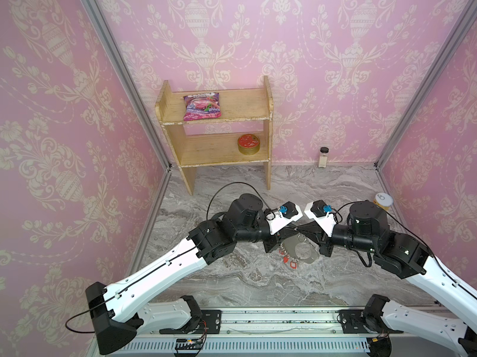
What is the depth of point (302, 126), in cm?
108.5
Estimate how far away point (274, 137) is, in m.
1.14
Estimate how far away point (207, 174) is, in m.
1.19
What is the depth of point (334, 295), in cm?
80.2
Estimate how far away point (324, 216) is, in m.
0.52
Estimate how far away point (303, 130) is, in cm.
109.9
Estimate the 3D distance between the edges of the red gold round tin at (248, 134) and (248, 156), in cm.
10.5
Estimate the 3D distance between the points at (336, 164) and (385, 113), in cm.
35.0
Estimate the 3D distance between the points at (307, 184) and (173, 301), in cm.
79.1
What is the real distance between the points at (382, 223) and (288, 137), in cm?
76.0
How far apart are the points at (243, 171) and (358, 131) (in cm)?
62.2
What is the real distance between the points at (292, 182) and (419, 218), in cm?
57.9
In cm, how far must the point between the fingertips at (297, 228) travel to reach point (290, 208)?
14.0
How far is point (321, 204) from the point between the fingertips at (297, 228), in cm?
14.0
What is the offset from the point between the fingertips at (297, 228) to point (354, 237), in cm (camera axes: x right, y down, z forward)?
11.5, -0.1, -11.1
